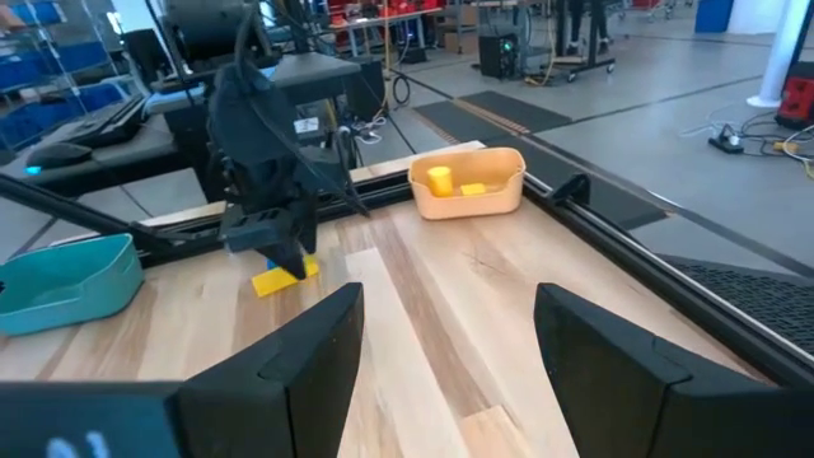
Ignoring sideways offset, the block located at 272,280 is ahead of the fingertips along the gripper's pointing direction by 32.8 cm.
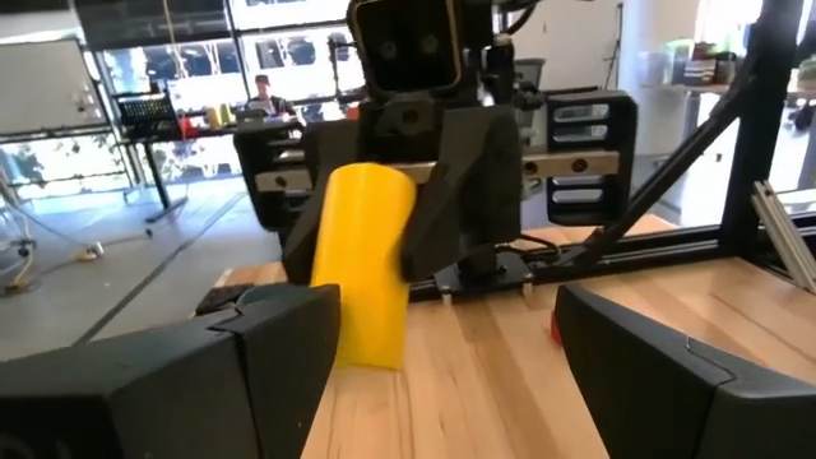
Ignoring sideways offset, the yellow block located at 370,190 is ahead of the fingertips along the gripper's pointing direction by 2.2 cm.
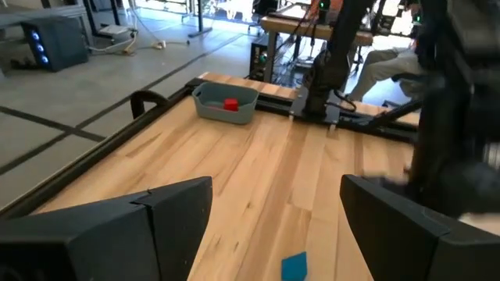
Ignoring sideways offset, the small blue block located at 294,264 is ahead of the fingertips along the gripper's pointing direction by 16.9 cm.
